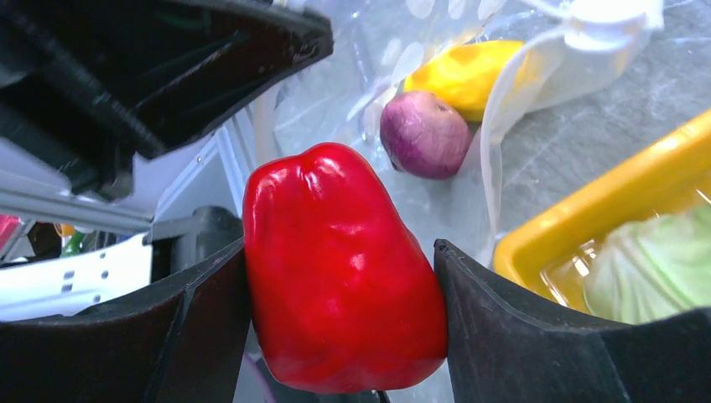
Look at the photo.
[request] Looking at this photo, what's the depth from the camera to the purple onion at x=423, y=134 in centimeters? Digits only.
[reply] 28.7
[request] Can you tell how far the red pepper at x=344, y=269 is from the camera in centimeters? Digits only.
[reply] 11.6
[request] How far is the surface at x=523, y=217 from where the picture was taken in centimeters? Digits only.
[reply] 28.3
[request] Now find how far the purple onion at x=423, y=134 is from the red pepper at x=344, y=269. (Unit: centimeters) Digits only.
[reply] 19.4
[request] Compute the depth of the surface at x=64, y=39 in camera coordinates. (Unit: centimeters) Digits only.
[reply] 10.1
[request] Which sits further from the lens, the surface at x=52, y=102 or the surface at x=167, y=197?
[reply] surface at x=167, y=197
